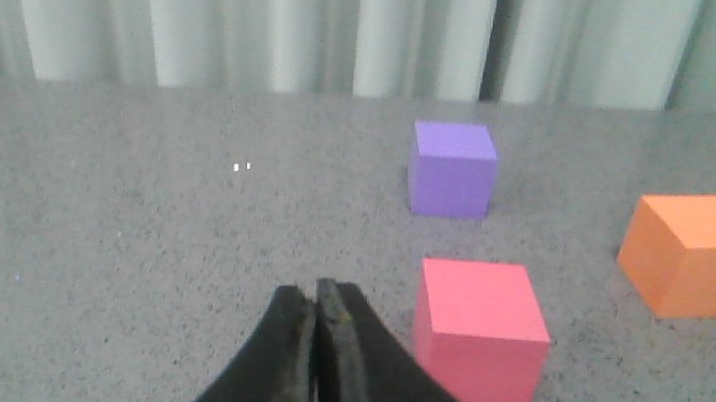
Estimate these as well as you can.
Query: the purple cube at pixel <454, 156> how wide
Give it in meters. Round it. Tell me briefly.
Result: Close to 0.07m.
Query: Of the orange cube at pixel <667, 256> and the purple cube at pixel <454, 156>, which sits deeper in the scene? Tell me briefly.
Result: The purple cube is further away.
Query: how far away is the pink-red cube at pixel <482, 339> from the camera in this shot
Give it in meters. Round it. Tell me briefly.
Result: The camera is 0.32m from the pink-red cube at pixel <482, 339>.
